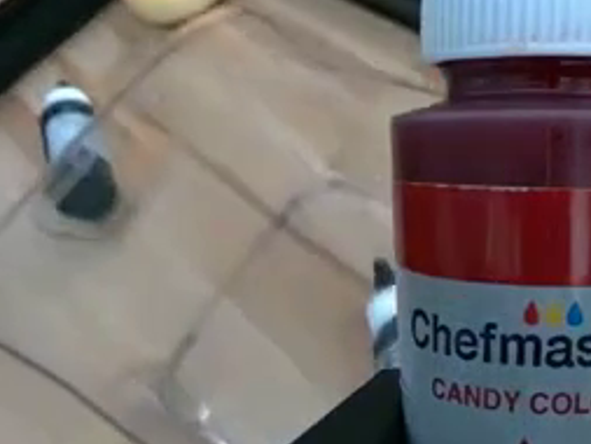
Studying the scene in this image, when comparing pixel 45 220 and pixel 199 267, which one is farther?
pixel 45 220

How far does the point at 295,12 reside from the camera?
522 millimetres

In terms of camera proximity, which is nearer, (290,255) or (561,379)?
(561,379)

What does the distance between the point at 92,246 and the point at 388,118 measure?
18.8 centimetres

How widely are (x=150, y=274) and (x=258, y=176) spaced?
0.079m

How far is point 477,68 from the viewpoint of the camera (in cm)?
8.5

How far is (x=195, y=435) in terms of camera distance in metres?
0.363

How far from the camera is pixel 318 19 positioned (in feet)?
1.658

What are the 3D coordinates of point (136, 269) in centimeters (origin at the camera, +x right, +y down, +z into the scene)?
(-8.4, 2.7, 44.6)

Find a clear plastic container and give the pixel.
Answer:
(223,297)

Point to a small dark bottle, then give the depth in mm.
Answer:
(78, 155), 476 mm

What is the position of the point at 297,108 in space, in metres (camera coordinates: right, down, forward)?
(0.003, -0.066, 0.463)

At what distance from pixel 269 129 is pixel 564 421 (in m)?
0.397

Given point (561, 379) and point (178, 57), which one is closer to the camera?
point (561, 379)

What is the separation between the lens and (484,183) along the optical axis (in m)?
0.080

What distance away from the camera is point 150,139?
510mm

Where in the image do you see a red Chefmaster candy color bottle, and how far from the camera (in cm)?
[538, 335], 7.8 cm

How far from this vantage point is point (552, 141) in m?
0.076

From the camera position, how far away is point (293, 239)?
40.5cm

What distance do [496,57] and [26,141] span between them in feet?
1.734
